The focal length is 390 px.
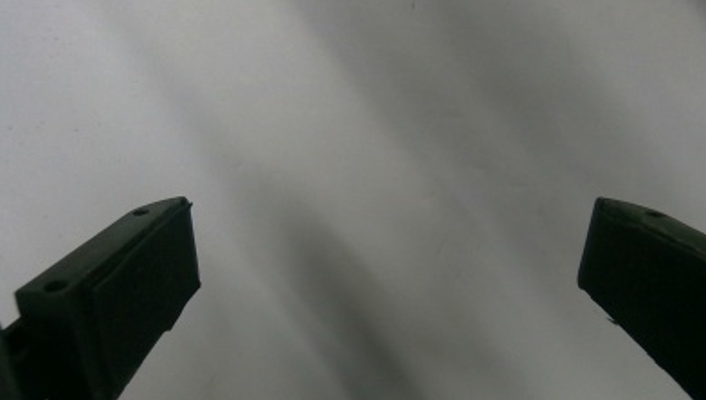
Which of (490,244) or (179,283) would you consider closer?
(179,283)

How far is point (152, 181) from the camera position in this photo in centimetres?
13.0

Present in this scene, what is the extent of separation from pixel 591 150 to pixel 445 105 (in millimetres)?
50

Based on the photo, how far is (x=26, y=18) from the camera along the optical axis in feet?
0.42

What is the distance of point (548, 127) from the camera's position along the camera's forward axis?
0.13 metres

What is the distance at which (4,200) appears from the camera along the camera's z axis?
0.429ft

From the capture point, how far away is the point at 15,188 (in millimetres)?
130

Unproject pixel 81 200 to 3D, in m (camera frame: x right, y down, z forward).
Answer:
(-0.091, 0.000, 0.130)

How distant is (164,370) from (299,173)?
0.08 m

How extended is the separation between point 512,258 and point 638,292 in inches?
2.14

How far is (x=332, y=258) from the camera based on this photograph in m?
0.13

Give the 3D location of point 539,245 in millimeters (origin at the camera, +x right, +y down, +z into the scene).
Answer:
(62, 15, 129)

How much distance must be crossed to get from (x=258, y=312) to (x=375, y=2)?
109 mm

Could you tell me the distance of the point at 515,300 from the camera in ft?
0.43

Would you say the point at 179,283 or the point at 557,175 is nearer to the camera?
the point at 179,283

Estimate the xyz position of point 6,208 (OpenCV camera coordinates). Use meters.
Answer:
(-0.116, 0.003, 0.131)

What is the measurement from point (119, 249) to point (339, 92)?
8.3 centimetres

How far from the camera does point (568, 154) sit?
5.02 inches

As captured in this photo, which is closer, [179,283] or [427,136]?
[179,283]

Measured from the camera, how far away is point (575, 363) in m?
0.13

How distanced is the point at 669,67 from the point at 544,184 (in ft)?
0.18
